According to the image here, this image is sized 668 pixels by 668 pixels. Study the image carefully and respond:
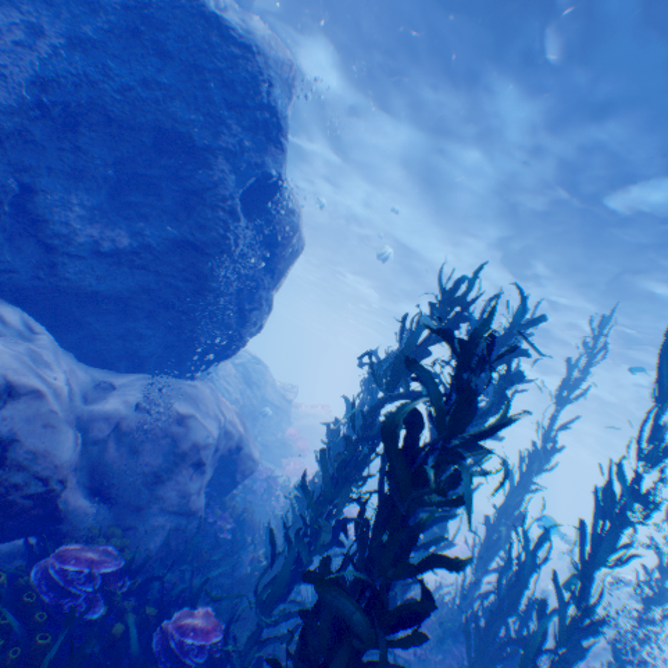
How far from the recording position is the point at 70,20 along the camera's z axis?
6949 mm

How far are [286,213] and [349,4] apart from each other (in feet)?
18.6

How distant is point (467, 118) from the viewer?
39.7 feet

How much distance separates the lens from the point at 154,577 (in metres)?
6.19

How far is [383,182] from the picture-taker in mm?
17708

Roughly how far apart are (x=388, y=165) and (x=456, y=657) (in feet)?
48.6

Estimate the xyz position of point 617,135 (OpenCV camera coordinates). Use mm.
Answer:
(6450, -4507, 10095)

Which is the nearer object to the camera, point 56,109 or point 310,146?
point 56,109

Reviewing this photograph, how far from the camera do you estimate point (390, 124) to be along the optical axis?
1407 centimetres

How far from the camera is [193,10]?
7442 millimetres

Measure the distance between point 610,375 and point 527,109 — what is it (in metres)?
18.8

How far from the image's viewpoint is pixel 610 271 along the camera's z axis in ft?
49.6

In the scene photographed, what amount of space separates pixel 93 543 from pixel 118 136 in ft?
21.0

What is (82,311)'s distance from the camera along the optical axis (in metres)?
8.35

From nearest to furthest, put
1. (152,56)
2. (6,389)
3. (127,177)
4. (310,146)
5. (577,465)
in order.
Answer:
(6,389), (152,56), (127,177), (310,146), (577,465)

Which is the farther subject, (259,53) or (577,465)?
(577,465)

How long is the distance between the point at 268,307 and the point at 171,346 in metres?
2.31

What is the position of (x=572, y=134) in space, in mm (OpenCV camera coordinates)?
(5763, -4809, 10715)

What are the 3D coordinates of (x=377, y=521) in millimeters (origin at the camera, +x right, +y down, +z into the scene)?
(355, 1542, 3609)

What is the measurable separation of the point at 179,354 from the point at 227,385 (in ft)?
20.4

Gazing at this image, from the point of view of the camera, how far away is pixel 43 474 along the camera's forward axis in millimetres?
5458

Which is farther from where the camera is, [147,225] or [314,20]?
[314,20]

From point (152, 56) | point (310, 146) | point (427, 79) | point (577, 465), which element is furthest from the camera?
point (577, 465)
